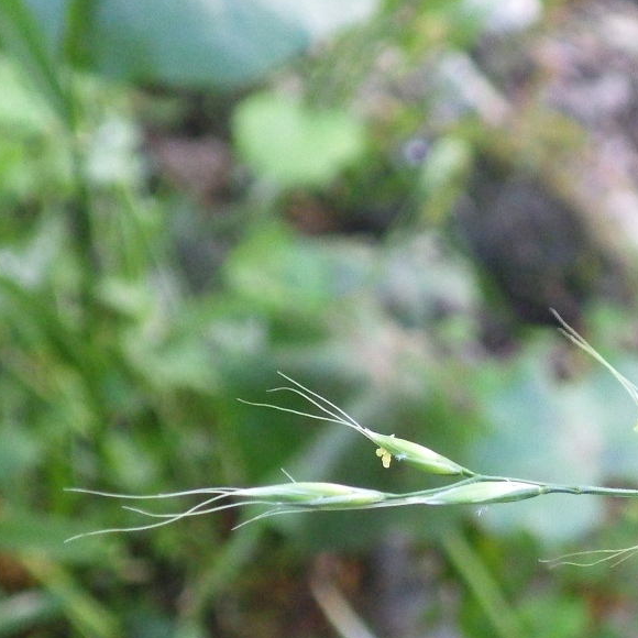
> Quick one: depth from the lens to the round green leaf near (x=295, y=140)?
19.7 inches
